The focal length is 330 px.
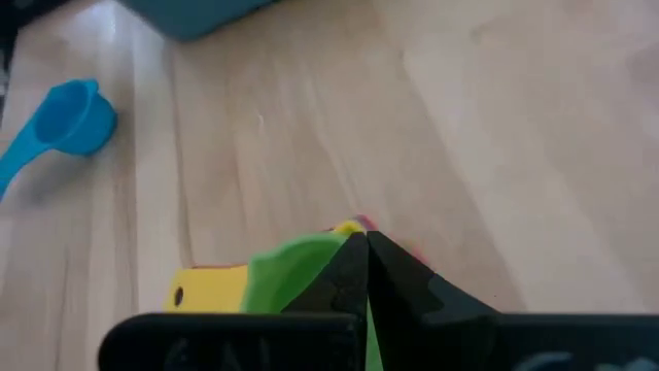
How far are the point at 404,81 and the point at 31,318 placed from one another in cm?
33.5

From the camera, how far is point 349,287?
68mm

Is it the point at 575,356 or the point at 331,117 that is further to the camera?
the point at 331,117

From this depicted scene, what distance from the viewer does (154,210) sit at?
0.259 m

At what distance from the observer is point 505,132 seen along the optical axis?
0.653 feet

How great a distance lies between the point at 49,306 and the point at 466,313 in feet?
1.052

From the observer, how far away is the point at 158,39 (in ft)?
1.099

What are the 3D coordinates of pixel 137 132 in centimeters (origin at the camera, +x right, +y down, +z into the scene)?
(-17.2, -5.0, 29.6)

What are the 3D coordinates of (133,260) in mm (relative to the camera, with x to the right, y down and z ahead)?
(-147, 54, 248)

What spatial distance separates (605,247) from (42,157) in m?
0.455

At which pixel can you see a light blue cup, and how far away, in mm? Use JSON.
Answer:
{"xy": [66, 117], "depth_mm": 302}

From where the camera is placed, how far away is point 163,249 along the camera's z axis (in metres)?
0.243

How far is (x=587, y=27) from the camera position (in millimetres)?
206

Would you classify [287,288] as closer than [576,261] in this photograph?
Yes

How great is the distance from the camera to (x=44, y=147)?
27.5cm

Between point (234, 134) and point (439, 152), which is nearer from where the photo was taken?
point (439, 152)

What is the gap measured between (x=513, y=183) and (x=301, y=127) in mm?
143

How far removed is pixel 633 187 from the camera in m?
0.170
